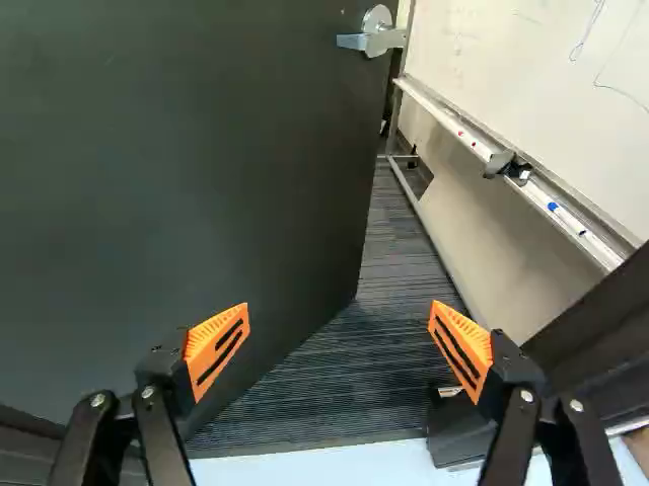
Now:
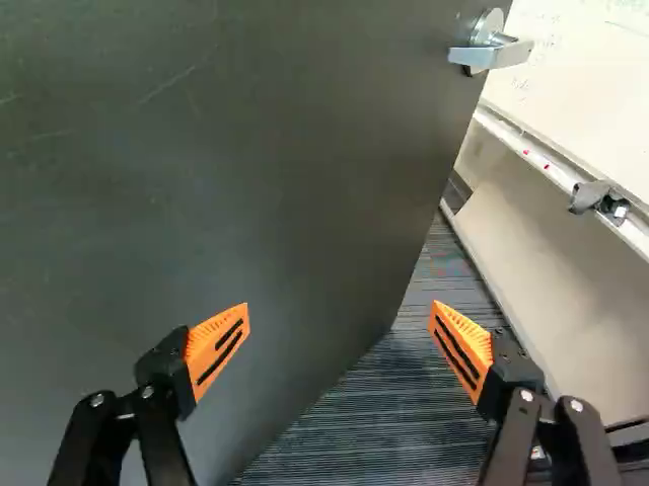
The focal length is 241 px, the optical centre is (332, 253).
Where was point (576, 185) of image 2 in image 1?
[491, 156]
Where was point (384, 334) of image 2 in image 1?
[349, 303]
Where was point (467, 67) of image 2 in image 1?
[364, 52]
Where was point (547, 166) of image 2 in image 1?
[474, 143]
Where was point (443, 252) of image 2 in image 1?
[406, 233]
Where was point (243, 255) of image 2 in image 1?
[182, 188]
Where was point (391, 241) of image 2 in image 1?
[329, 201]
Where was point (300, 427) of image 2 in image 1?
[267, 380]
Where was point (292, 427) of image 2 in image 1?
[260, 381]
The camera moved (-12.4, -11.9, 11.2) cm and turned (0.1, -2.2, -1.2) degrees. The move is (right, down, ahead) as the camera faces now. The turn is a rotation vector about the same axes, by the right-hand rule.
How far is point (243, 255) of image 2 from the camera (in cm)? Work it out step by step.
In image 1: (182, 188)
Lens distortion: small
With the camera's turn undone = (182, 188) rotated by (-0.1, 2.2, 1.2) degrees = (196, 187)
Shift in y = 187 − 255 = -68 px
Pixels from centre = 187 − 253 = -66 px
Depth = (focal length × move down − pixels from centre × move ahead) / shift = (241 × (-11.9) − (-66) × 11.2) / (-68) = (-2867.9 − (-739.2)) / (-68) = -2128.7 / (-68) = 31.3 cm
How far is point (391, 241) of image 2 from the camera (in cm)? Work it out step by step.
In image 1: (329, 201)
Lens distortion: small
With the camera's turn undone = (329, 201) rotated by (-0.1, 2.2, 1.2) degrees = (339, 201)
Shift in x = 339 − 391 = -52 px
Pixels from centre = 339 − 332 = 7 px
Depth = (focal length × move right − pixels from centre × move ahead) / shift = (241 × (-12.4) − 7 × 11.2) / (-52) = (-2988.4 − 78.4) / (-52) = -3066.8 / (-52) = 59.0 cm
